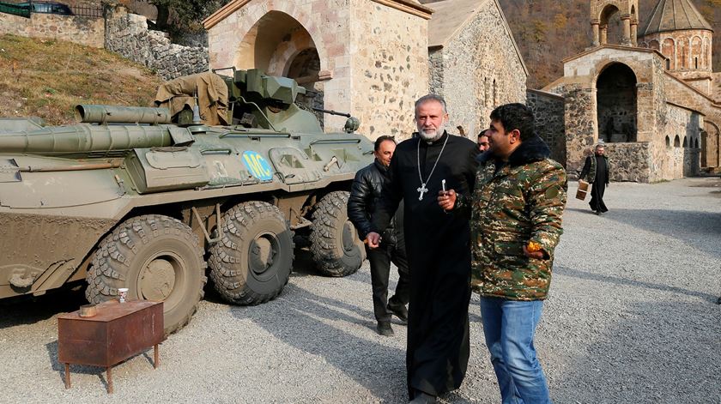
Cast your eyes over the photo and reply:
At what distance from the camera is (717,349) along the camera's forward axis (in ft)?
14.8

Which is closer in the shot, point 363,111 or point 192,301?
point 192,301

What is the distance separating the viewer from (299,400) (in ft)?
12.4

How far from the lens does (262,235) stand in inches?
236

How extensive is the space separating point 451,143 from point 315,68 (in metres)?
13.9

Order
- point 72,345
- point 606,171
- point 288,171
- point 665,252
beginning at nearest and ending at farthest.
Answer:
point 72,345
point 288,171
point 665,252
point 606,171

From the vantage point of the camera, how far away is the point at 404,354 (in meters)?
4.57

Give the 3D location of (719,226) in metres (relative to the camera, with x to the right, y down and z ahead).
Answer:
(6.31, 0.42, 10.85)

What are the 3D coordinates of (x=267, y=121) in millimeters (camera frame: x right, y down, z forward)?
(-1124, -974, 7453)

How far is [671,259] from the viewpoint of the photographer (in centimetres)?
803

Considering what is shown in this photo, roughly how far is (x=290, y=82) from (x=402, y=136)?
7513mm

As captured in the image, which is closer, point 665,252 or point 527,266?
point 527,266

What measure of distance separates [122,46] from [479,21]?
45.3ft

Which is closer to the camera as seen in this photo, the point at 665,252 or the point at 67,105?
the point at 665,252

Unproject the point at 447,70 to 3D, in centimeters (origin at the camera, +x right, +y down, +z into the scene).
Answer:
(277, -418, 1966)

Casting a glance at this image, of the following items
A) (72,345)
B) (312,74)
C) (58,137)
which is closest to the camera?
(72,345)

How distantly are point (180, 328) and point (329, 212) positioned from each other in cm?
244

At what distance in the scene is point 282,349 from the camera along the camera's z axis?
4.73 metres

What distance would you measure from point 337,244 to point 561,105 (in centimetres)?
2103

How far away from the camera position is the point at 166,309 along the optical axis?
4.93 m

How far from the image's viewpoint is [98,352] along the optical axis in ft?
12.6

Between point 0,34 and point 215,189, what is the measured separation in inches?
898

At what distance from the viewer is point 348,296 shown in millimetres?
6344
